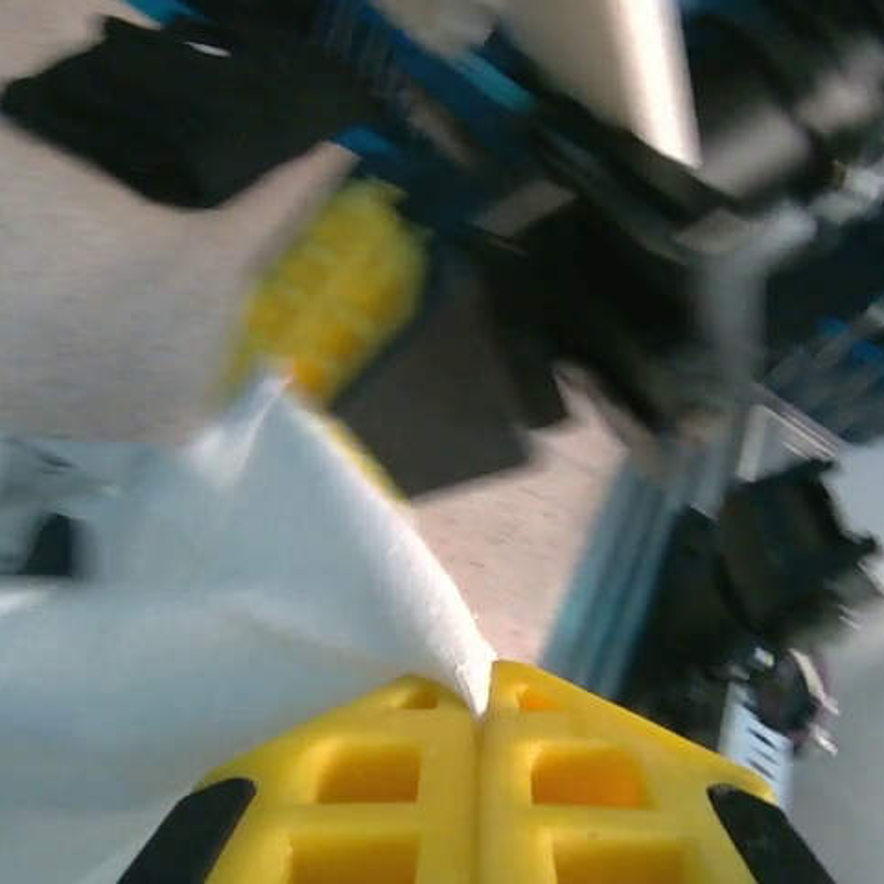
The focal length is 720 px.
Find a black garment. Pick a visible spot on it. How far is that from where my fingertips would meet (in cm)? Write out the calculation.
Where the fingertips would meet: at (479, 704), depth ≈ 9.3 cm
Black garment: at (188, 109), depth ≈ 49.6 cm
Ahead = object depth − fingertip depth = 49.6 − 9.3 = 40.3 cm
Right of the fingertips ≈ -19.7 cm
Down from the fingertips ≈ -26.6 cm
Straight-line distance = √(ahead² + right² + down²) = √(40.3² + (-19.7)² + (-26.6)²) = 52.2 cm
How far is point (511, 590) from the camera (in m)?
0.436
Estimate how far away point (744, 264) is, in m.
0.111
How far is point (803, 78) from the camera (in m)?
0.135
